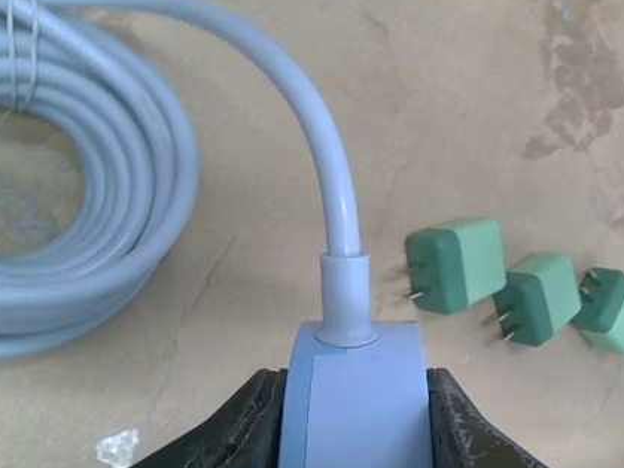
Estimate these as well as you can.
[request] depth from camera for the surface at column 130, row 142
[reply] Approx. 0.219m
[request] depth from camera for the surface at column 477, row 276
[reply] Approx. 0.317m
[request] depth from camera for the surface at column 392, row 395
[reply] Approx. 0.120m
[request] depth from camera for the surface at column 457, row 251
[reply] Approx. 0.310m
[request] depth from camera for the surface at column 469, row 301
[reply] Approx. 0.316m
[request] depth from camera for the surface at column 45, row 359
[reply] Approx. 0.243m
